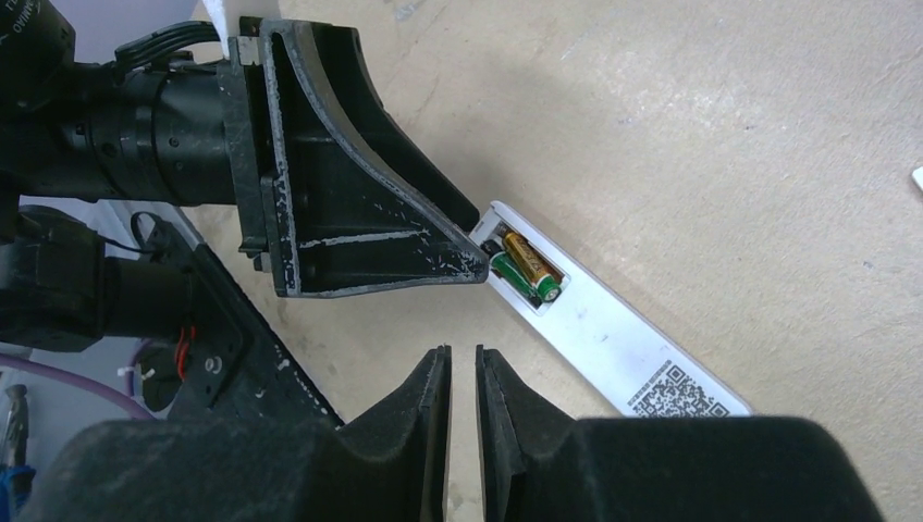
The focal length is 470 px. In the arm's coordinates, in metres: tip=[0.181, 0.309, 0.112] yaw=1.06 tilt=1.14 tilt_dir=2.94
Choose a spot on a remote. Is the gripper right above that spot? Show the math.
Remote: at (631, 349)
Spot straight below the gripper: (559, 360)
Offset right in the image ~ 0.032 m
Offset up in the image ~ 0.004 m
Image right, in the arm's axes = (cos(yaw), sin(yaw)) = (cos(1.06), sin(1.06)) = (0.489, 0.872)
Image up, in the arm's axes = (-sin(yaw), cos(yaw)) = (-0.872, 0.489)
Move = offset right * image right + offset up * image up = 0.032 * (0.489, 0.872) + 0.004 * (-0.872, 0.489) = (0.012, 0.030) m
Target = tip + move = (0.181, 0.309) + (0.012, 0.030) = (0.193, 0.339) m
Length of the move = sqrt(0.012**2 + 0.030**2) = 0.032 m
Lined up (within 0.02 m)? 0.032 >= 0.02, so no
